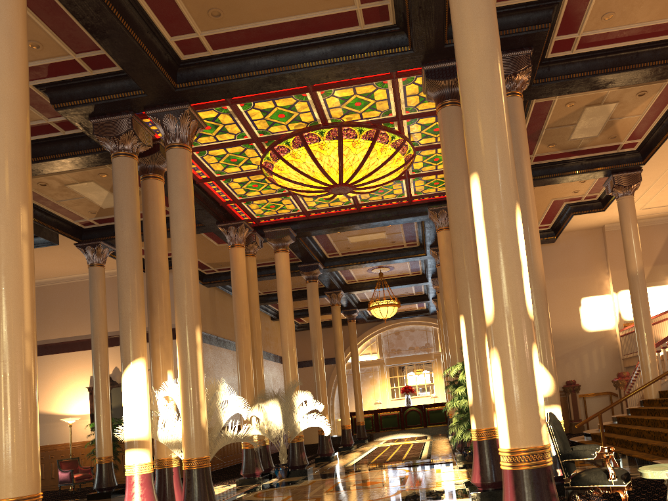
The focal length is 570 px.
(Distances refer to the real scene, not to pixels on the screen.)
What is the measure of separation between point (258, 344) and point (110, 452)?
13.4 feet

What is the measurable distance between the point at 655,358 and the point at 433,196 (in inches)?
243

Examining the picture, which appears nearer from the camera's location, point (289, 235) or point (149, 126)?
point (149, 126)

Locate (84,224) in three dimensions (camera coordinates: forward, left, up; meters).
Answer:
(13.81, 5.66, 0.52)

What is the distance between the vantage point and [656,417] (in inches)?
383

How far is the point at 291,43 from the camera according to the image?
26.7 feet

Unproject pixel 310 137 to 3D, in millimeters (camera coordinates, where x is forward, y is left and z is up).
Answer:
(10260, 408, 1877)

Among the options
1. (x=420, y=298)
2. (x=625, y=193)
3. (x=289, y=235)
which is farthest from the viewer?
(x=420, y=298)

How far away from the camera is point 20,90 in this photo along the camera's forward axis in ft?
17.5

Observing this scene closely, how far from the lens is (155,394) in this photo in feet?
27.2

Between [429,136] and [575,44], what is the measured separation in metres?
3.00

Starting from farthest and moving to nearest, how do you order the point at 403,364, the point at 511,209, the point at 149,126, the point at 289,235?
the point at 403,364, the point at 289,235, the point at 149,126, the point at 511,209

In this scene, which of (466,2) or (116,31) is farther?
(116,31)

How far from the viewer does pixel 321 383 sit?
16467 millimetres

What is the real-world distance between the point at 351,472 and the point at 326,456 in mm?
3965

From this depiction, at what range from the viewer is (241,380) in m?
12.6

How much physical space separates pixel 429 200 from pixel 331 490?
7330mm

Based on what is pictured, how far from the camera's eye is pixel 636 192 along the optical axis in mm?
15025

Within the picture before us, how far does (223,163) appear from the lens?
1134 centimetres

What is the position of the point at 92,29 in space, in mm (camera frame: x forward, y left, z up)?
(7230, 2735, 2428)

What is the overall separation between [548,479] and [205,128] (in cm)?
815

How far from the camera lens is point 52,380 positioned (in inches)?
681

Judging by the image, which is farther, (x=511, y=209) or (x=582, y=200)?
(x=582, y=200)
